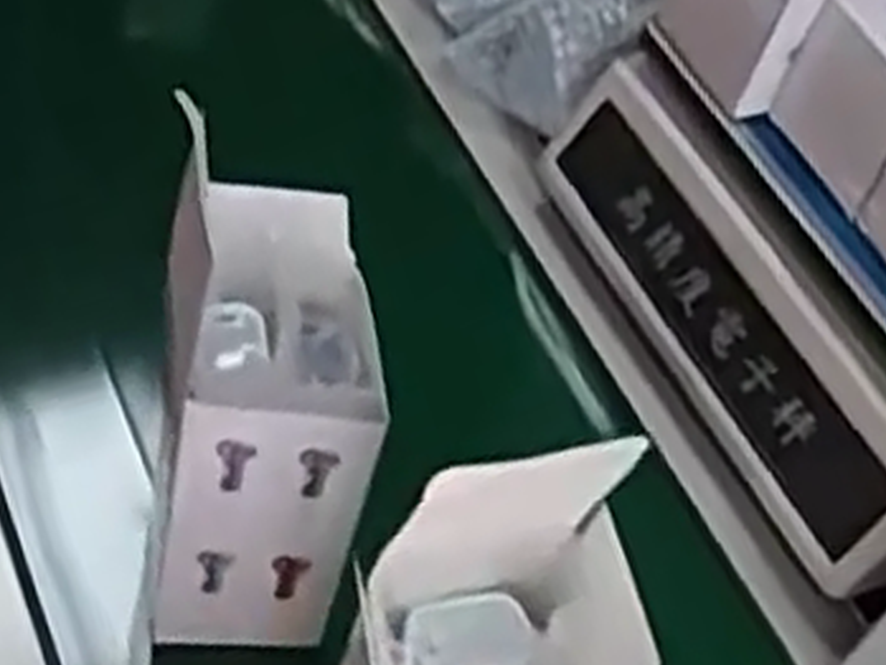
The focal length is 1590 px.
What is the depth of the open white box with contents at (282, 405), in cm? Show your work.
Edge pixels: (194, 102), (159, 648)
Physical size ~ 21.1 cm
Apparent size = sqrt((194 - 159)**2 + (648 - 102)**2) = 547 px
Depth = focal length * physical size / apparent size = 1590 * 21.1 / 547 = 61.3 cm
